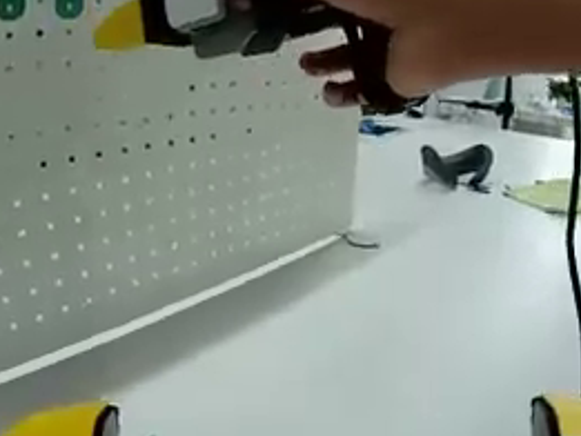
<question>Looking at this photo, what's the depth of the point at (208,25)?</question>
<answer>216 millimeters</answer>
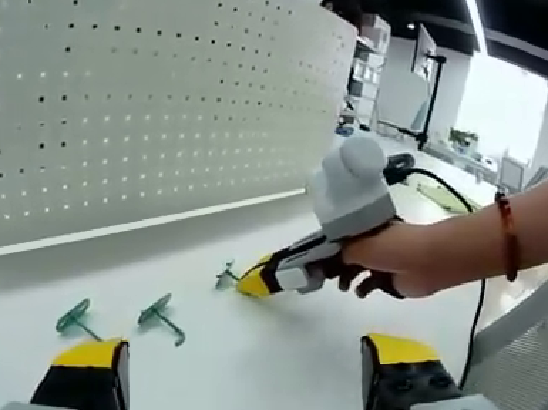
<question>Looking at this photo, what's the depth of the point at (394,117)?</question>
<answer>5069 millimeters</answer>
